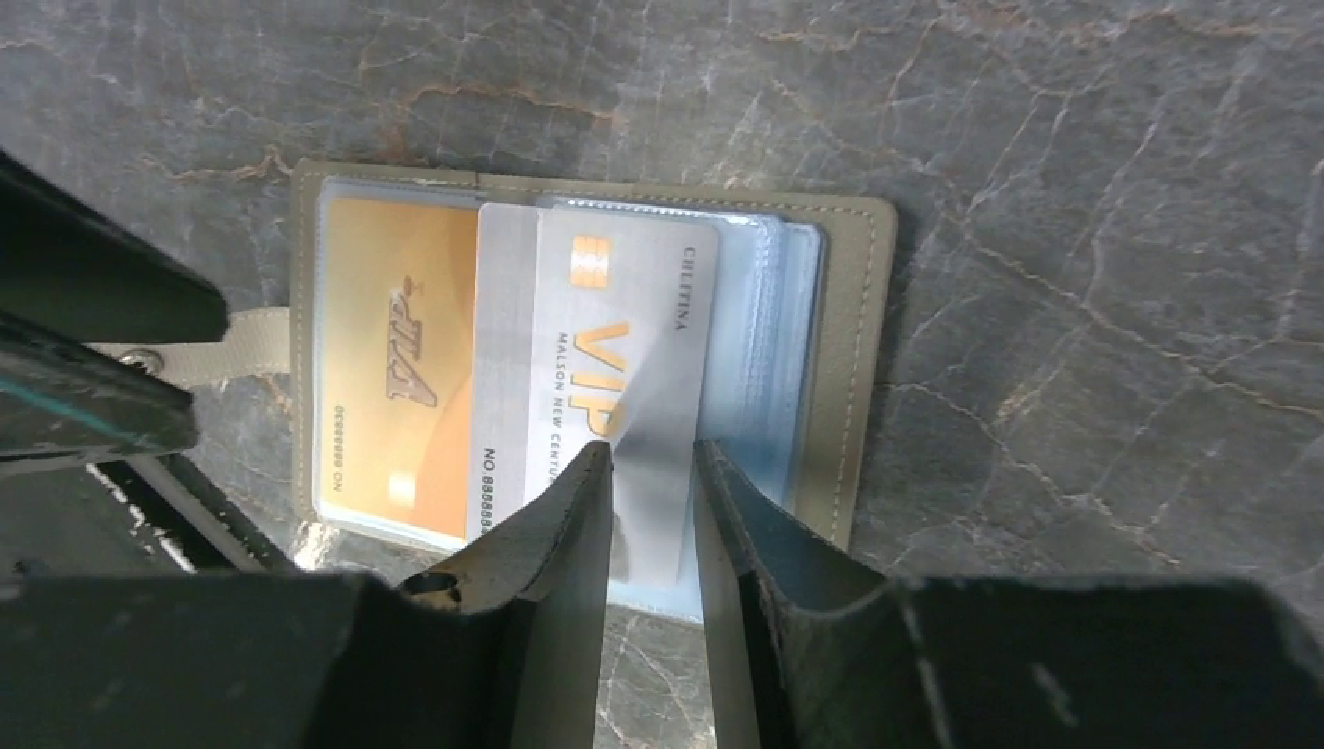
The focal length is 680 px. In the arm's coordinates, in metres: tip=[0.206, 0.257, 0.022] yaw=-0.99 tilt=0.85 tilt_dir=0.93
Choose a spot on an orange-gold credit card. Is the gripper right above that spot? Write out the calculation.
Orange-gold credit card: at (397, 248)
Where the gripper would land: (660, 450)
Offset right in the image ~ -0.072 m
Offset up in the image ~ 0.047 m
Image right, in the arm's axes = (cos(yaw), sin(yaw)) = (cos(-0.99), sin(-0.99)) = (0.549, -0.836)
Image up, in the arm's axes = (-sin(yaw), cos(yaw)) = (0.836, 0.549)
Move = offset right * image right + offset up * image up = -0.072 * (0.549, -0.836) + 0.047 * (0.836, 0.549) = (0.000, 0.086) m
Goal = tip + move = (0.206, 0.257) + (0.000, 0.086) = (0.206, 0.343) m
Distance to move = sqrt(0.000**2 + 0.086**2) = 0.086 m
Lined up (within 0.02 m)? 0.086 >= 0.02, so no
